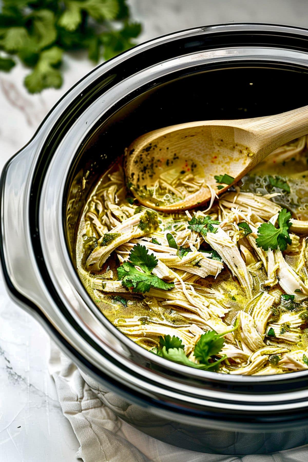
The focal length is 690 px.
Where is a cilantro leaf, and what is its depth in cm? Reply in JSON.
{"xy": [141, 276], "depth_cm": 56.2}
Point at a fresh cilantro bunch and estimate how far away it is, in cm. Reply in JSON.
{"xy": [199, 351], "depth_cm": 50.6}
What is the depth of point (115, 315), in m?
0.562
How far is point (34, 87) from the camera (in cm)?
73.8
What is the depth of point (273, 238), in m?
0.584
